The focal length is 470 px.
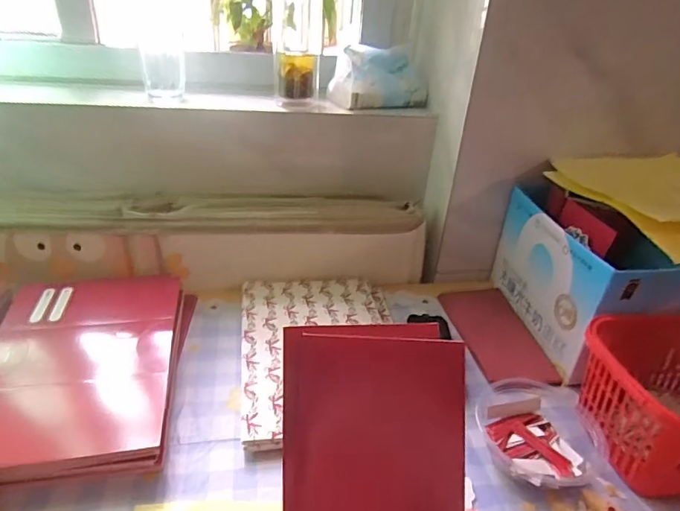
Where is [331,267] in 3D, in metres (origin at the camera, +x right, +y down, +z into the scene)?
(-0.013, 0.018, 0.695)

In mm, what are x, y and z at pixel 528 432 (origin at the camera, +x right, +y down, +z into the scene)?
(185, 173, 463)

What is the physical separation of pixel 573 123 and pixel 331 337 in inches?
20.95

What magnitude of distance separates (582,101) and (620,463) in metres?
0.430

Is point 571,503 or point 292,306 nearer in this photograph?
point 571,503

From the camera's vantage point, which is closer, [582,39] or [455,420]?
[455,420]

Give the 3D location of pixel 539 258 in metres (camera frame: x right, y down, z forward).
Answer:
(0.249, 0.004, 0.587)

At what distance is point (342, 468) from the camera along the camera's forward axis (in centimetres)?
24.8

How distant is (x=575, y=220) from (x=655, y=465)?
0.258 m

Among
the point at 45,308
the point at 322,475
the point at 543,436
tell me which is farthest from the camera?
the point at 45,308

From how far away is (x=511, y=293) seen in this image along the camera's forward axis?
66.5cm

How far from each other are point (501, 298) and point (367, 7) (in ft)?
1.566

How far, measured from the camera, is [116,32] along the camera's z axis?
780 millimetres

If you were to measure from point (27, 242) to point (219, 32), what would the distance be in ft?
1.732

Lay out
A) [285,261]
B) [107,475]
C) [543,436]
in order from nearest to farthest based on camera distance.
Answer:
[107,475] < [543,436] < [285,261]

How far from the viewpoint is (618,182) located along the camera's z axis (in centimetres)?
69.4

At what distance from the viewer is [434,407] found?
0.251 meters

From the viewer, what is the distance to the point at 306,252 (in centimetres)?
68.8

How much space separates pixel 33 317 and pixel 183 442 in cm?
23.1

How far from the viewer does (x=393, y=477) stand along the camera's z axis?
24.8cm

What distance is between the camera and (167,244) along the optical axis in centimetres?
62.3

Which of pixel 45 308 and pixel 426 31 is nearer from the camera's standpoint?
pixel 45 308

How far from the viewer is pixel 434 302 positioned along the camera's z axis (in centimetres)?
66.8
